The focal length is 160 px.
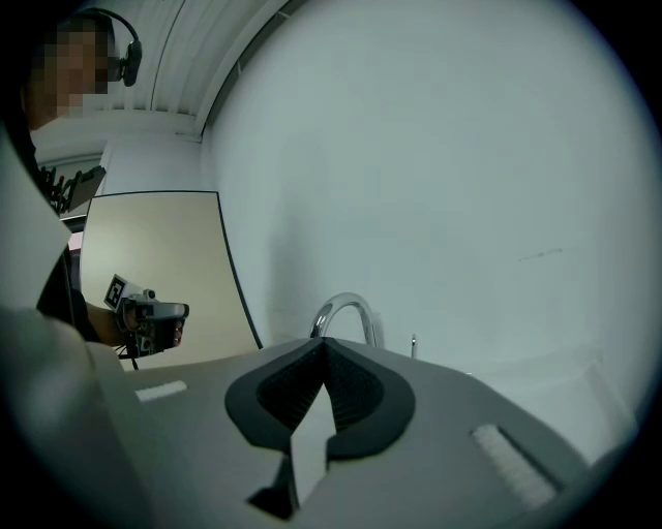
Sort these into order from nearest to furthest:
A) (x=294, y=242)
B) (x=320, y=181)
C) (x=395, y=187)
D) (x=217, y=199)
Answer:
(x=395, y=187), (x=320, y=181), (x=294, y=242), (x=217, y=199)

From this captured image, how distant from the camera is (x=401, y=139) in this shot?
260 mm

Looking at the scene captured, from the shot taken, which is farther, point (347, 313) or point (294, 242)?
point (294, 242)

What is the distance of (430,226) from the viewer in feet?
0.86

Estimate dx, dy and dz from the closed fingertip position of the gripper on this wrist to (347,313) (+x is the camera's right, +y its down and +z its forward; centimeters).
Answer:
(6.2, 9.0, 31.1)

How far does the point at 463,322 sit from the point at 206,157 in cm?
198.5

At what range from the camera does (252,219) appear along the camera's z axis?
0.67 m

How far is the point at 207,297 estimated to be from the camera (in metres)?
0.72

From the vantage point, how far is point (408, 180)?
273 millimetres

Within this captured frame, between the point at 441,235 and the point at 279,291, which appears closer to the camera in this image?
the point at 441,235

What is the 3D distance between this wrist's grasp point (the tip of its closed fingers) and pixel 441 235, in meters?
0.28

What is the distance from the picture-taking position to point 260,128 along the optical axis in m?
0.56

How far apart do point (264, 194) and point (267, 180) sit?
6.0 cm

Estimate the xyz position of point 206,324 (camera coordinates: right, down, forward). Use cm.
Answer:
(-62.6, 32.9, 66.2)

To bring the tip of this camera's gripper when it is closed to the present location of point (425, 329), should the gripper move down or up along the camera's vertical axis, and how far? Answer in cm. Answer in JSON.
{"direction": "down", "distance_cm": 9.3}

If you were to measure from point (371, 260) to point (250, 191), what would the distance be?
2.099 ft

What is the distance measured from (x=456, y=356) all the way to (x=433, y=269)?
0.675 feet

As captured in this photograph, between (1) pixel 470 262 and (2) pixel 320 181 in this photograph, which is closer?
(1) pixel 470 262

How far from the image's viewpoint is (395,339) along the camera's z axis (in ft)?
1.10

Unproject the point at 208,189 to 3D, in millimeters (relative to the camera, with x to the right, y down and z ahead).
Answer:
(-980, -597, 1045)

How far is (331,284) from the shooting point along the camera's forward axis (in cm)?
43.8

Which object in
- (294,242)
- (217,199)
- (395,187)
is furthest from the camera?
(217,199)

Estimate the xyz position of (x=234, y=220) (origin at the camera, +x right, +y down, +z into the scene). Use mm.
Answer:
(-538, -239, 817)

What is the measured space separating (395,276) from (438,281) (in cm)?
8.8

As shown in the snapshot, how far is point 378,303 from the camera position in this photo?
0.36m

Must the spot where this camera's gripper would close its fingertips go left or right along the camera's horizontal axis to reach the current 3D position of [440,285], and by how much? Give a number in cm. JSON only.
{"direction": "right", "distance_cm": 22.8}

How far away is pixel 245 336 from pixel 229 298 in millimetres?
237
